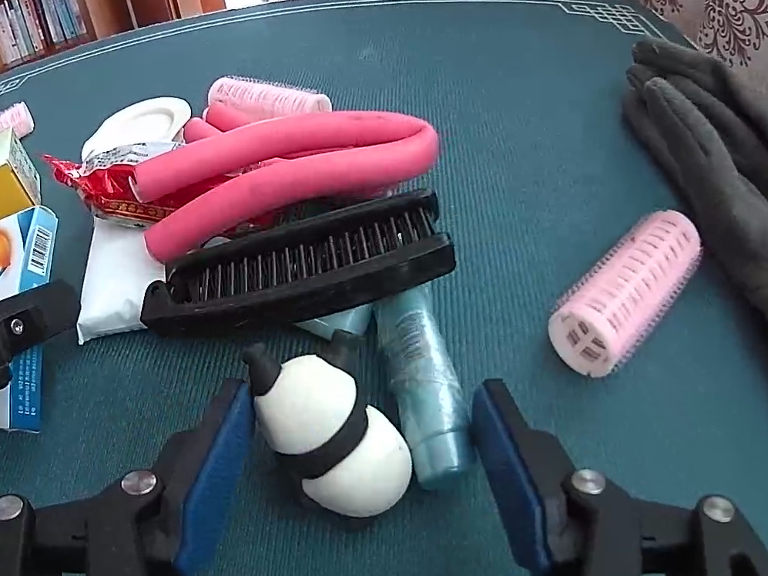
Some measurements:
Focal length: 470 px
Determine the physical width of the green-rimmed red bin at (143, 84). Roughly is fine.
There isn't a green-rimmed red bin in this view.

Jaw opening for the brush at (303, 267)? Roughly is fine.
Probably around 0.03m.

